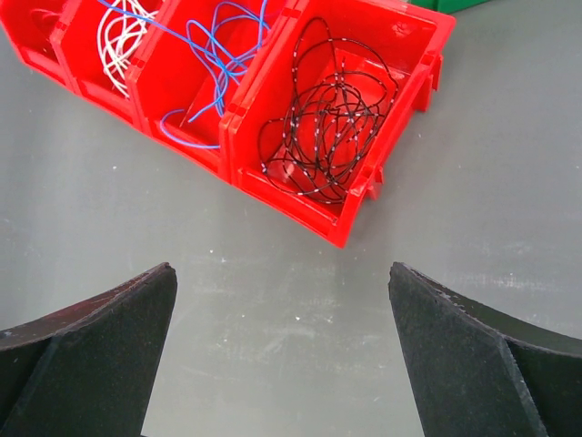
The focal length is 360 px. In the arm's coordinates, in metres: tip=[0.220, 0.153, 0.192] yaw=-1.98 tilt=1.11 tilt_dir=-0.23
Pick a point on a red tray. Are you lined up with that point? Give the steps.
Red tray: at (409, 35)
Going straight down, the gripper lands at: (353, 283)
Offset right in the picture ≈ 0.061 m
Offset up in the picture ≈ 0.186 m
Picture right, in the arm's axes = (cos(yaw), sin(yaw)) = (cos(-1.98), sin(-1.98)) = (-0.398, -0.917)
Picture up, in the arm's axes = (-sin(yaw), cos(yaw)) = (0.917, -0.398)
Move = offset right · picture right + offset up · picture up = 0.061 · (-0.398, -0.917) + 0.186 · (0.917, -0.398) = (0.146, -0.130) m
Goal = tip + move = (0.220, 0.153) + (0.146, -0.130) = (0.366, 0.023) m
Distance to move = √(0.146² + (-0.130)²) = 0.195 m
Lined up (within 0.02 m)? 0.195 ≥ 0.02, so no
